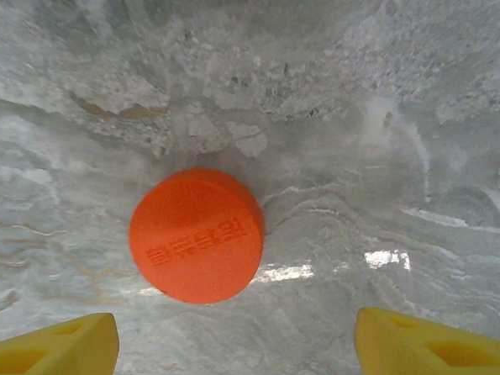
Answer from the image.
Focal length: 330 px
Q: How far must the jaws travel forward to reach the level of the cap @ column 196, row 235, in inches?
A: 1.3 in from the fingertips.
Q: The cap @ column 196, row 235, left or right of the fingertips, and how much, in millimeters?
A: 14 mm to the left to line up with the cap @ column 196, row 235.
